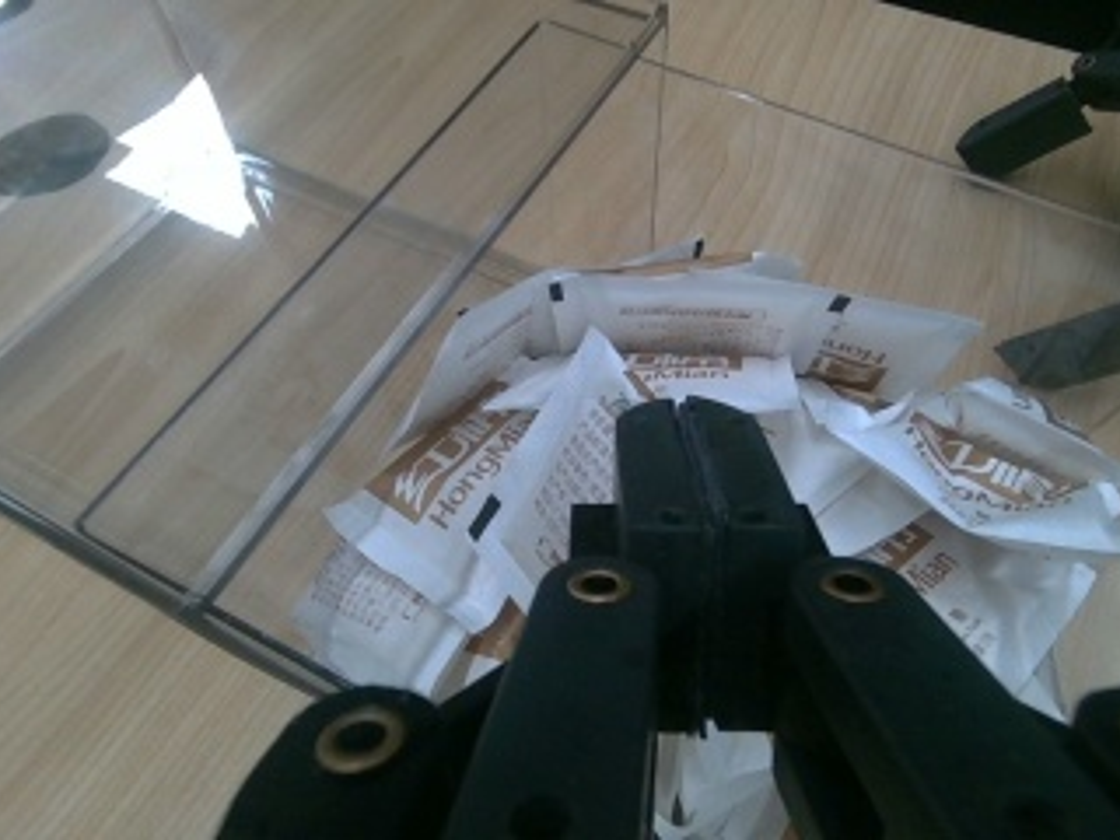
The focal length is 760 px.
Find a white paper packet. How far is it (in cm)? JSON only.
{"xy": [383, 638], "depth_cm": 16.1}
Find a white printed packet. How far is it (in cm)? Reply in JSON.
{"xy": [404, 519], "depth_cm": 17.2}
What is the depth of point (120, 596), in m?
0.214
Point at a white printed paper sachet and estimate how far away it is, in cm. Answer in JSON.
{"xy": [1006, 596], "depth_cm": 15.3}
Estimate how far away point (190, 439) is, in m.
0.239
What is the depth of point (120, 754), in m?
0.193
